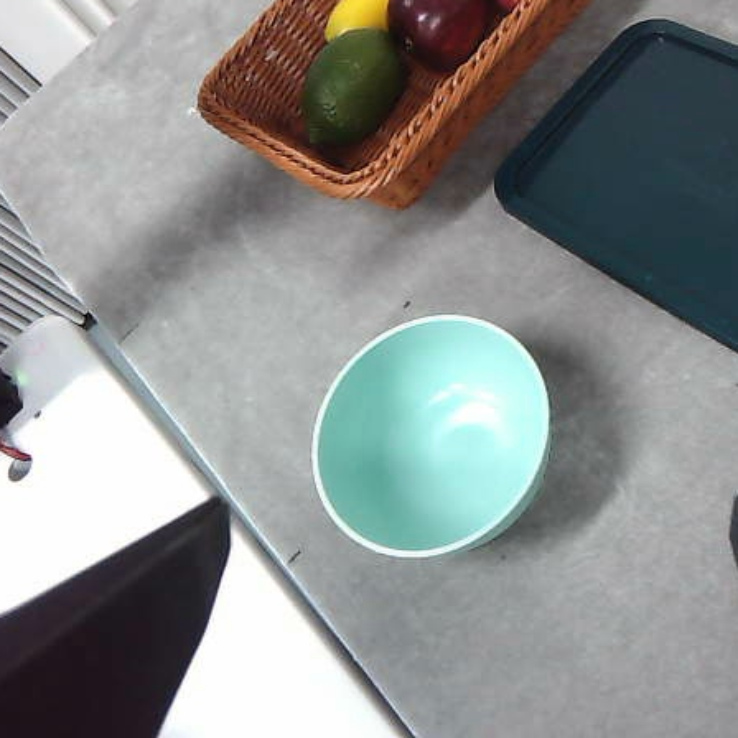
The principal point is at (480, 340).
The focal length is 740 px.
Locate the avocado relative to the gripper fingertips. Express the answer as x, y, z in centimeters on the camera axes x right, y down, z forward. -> [-7.8, -19.2, 33.8]
